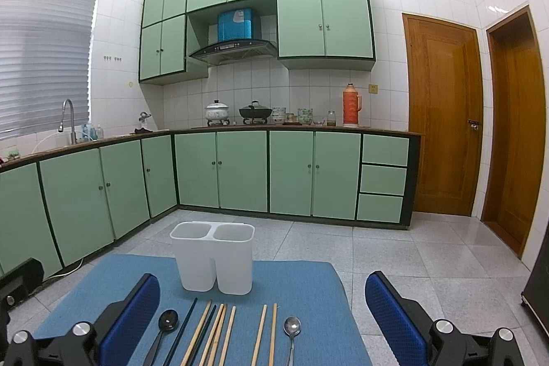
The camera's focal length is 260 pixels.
The holder measures 14.1 centimeters across.
In the depth comparison of the holder and the mat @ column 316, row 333, the closer one is the mat.
The distance from the camera to the silver spoon is 32.2 centimeters.
